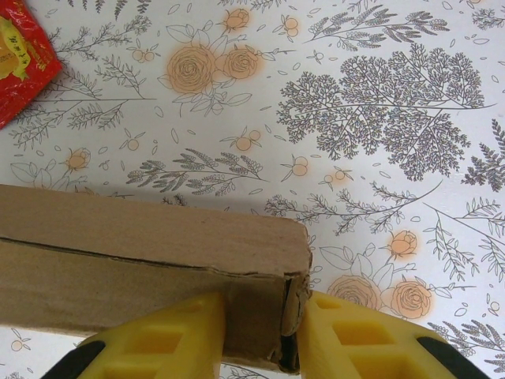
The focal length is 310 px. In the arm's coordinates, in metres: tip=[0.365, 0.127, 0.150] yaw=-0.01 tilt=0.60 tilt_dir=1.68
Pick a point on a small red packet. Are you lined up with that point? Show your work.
Small red packet: at (30, 63)
Spot straight below the gripper: (258, 306)
Error right in the image ≈ -0.194 m
Error up in the image ≈ 0.166 m
Image right, in the arm's axes = (cos(yaw), sin(yaw)) = (cos(-0.01), sin(-0.01)) = (1.000, -0.010)
Image up, in the arm's axes = (-sin(yaw), cos(yaw)) = (0.010, 1.000)
Move = error right × image right + error up × image up = -0.194 × (1.000, -0.010) + 0.166 × (0.010, 1.000) = (-0.192, 0.168) m
Goal = tip + move = (0.365, 0.127) + (-0.192, 0.168) = (0.173, 0.295) m
Distance to move = √((-0.192)² + 0.168²) = 0.255 m
Lined up (within 0.02 m)? 0.255 ≥ 0.02, so no
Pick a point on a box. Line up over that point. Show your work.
Box: at (91, 264)
Spot straight below the gripper: (258, 306)
Error right in the image ≈ -0.046 m
Error up in the image ≈ 0.015 m
Image right, in the arm's axes = (cos(yaw), sin(yaw)) = (cos(-0.01), sin(-0.01)) = (1.000, -0.010)
Image up, in the arm's axes = (-sin(yaw), cos(yaw)) = (0.010, 1.000)
Move = error right × image right + error up × image up = -0.046 × (1.000, -0.010) + 0.015 × (0.010, 1.000) = (-0.046, 0.015) m
Goal = tip + move = (0.365, 0.127) + (-0.046, 0.015) = (0.319, 0.142) m
Distance to move = √((-0.046)² + 0.015²) = 0.048 m
Lined up before the move (within 0.02 m)? 0.048 ≥ 0.02, so no
